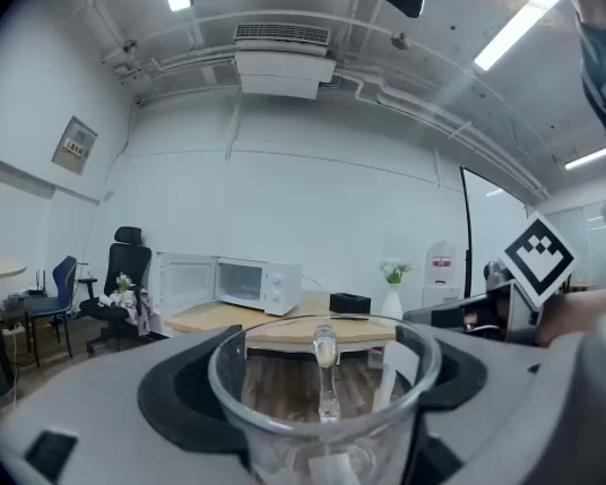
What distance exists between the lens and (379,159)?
6.083 feet

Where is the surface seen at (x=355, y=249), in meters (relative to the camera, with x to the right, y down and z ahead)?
(0.549, 0.072, 1.726)

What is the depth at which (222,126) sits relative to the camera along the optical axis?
6.003ft

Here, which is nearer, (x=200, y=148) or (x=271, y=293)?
(x=271, y=293)

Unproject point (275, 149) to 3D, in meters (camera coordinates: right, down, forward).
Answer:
(-0.331, -1.056, 1.815)

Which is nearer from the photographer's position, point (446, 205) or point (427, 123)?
point (427, 123)

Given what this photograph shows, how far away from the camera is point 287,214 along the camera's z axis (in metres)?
1.739

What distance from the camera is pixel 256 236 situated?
170.2 centimetres

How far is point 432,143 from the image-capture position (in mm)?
1948

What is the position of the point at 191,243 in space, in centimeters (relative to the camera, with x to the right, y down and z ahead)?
(-117.2, 1.0, 165.7)

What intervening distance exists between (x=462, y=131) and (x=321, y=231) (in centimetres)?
240.9

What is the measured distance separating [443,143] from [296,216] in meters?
2.661

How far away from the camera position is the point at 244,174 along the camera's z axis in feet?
5.804

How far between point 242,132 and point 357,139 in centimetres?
141.8

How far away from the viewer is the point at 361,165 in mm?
1833

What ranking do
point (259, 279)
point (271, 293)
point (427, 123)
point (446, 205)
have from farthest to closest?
point (446, 205) > point (427, 123) > point (259, 279) > point (271, 293)

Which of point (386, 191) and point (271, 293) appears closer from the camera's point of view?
point (271, 293)

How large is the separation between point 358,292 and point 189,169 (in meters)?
2.368

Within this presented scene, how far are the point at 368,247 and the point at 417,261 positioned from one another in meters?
0.676

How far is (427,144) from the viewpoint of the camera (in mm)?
1938

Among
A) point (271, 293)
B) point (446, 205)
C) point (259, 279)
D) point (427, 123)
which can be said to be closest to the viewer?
point (271, 293)

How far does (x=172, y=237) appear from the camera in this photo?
5.410ft

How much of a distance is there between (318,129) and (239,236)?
1.571 m
